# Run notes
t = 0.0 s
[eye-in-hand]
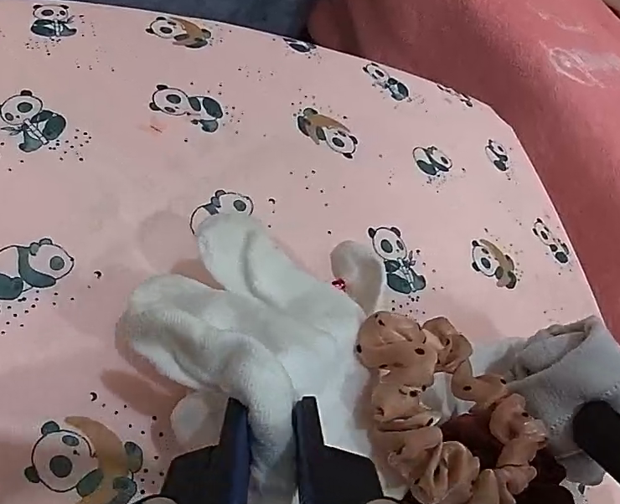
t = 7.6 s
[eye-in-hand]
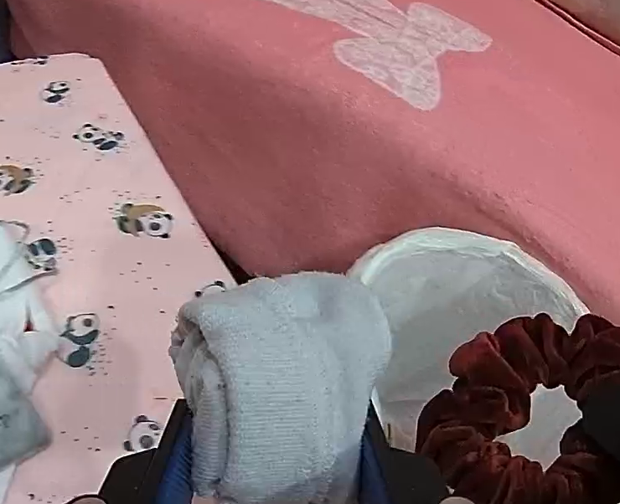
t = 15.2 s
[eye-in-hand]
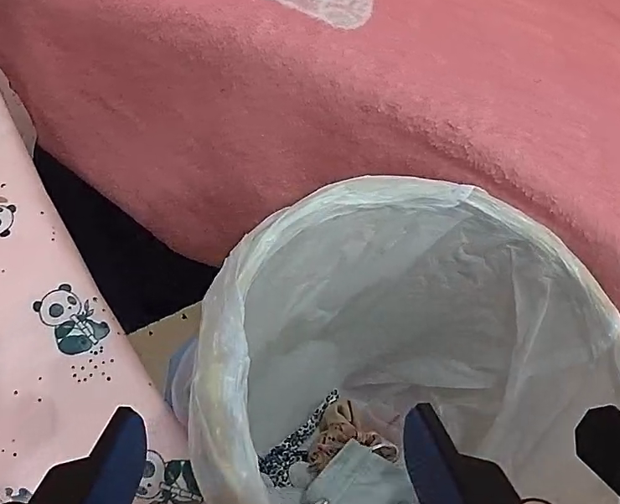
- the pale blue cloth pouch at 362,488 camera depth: 13 inches
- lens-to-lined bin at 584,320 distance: 11 inches
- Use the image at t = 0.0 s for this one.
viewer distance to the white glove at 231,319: 5 inches
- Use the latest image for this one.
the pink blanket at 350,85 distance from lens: 12 inches
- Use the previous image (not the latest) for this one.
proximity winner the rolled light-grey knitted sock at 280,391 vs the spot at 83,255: the rolled light-grey knitted sock at 280,391
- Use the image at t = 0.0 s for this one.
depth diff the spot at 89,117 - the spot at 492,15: -9 inches
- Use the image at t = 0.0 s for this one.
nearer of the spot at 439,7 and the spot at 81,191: the spot at 81,191
